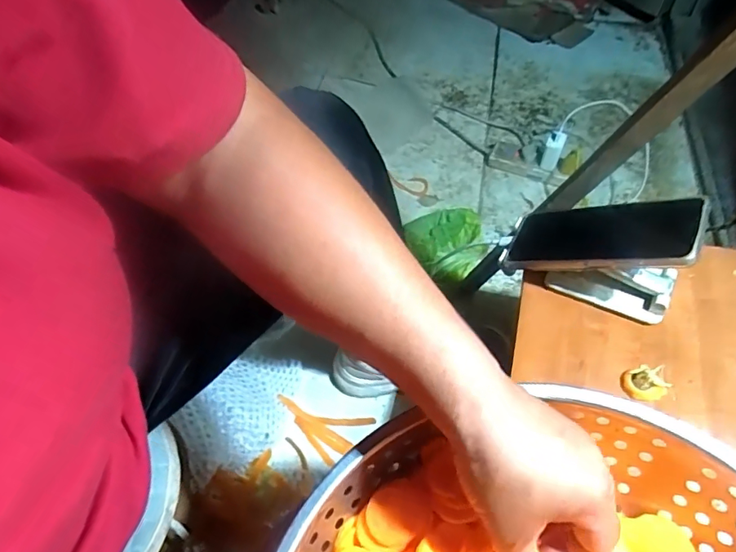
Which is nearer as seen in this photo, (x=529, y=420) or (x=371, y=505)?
(x=529, y=420)

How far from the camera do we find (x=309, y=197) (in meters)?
0.25

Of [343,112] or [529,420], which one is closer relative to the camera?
[529,420]

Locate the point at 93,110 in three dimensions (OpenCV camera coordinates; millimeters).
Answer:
(-107, -64, 190)

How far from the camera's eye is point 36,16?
0.525ft

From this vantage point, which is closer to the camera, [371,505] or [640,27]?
[371,505]

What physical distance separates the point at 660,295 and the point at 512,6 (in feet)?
3.58

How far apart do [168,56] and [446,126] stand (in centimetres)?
88.6

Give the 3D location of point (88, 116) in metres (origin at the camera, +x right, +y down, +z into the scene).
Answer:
(-0.109, -0.062, 0.190)

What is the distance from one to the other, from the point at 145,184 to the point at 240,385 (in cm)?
48.2

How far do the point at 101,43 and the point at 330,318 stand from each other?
0.16 metres

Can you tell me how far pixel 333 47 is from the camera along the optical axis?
3.993 ft

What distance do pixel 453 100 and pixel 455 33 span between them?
8.54 inches

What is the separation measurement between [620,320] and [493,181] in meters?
0.54

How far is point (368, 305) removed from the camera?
0.833 ft

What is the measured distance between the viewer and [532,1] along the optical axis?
4.071ft

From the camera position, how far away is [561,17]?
1.24m

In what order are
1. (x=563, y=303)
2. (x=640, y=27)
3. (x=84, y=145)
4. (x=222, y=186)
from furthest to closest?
(x=640, y=27), (x=563, y=303), (x=222, y=186), (x=84, y=145)

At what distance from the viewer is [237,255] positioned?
26.9 cm

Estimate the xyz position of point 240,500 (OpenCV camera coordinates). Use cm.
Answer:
(-16.0, 28.0, 61.1)

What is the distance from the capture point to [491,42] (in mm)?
1145

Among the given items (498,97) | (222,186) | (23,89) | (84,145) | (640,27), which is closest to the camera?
(23,89)

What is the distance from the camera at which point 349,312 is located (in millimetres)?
258
